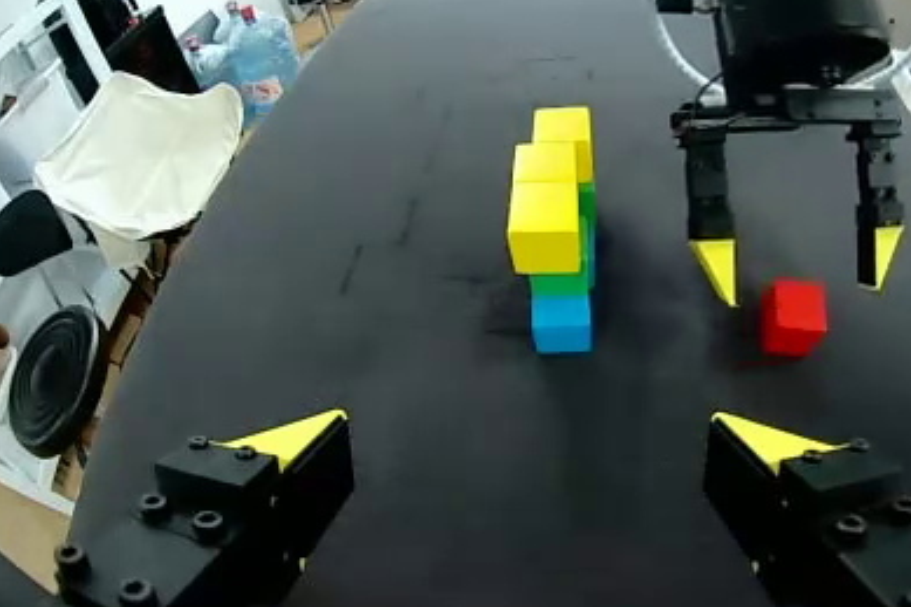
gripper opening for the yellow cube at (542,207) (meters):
0.03
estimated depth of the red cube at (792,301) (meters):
0.24
